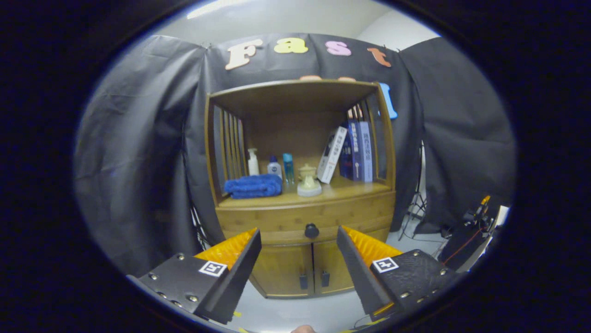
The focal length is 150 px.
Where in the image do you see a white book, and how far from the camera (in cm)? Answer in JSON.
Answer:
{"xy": [331, 155], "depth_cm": 57.2}

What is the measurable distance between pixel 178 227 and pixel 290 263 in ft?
2.23

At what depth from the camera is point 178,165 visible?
2.125ft

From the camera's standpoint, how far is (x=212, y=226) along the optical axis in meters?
0.76

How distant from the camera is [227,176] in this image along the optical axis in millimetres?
486

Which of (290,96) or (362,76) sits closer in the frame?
(290,96)

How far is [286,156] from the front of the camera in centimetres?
64.1

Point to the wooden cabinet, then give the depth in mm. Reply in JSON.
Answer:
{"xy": [302, 203], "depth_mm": 399}

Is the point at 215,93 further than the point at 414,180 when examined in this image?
No

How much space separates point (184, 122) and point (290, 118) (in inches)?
25.01

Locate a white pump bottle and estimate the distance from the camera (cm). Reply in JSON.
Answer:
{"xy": [253, 162], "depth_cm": 65.4}

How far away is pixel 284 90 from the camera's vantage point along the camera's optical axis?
0.42 meters

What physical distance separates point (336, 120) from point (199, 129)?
76.1cm

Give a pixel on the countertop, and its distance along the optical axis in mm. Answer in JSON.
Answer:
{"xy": [351, 188], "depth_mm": 490}

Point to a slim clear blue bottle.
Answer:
(288, 169)

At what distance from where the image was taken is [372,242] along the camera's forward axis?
10.4 centimetres

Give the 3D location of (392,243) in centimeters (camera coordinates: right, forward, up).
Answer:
(74.5, 90.1, -63.7)

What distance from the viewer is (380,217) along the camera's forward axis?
15.89 inches

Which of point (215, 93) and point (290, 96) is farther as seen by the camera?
point (290, 96)

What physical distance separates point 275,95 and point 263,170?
420 millimetres

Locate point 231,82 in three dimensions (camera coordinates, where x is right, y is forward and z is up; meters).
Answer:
(-0.426, 0.721, 0.651)

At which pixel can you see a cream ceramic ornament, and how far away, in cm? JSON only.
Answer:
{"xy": [308, 181], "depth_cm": 45.8}

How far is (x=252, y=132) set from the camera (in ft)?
2.35
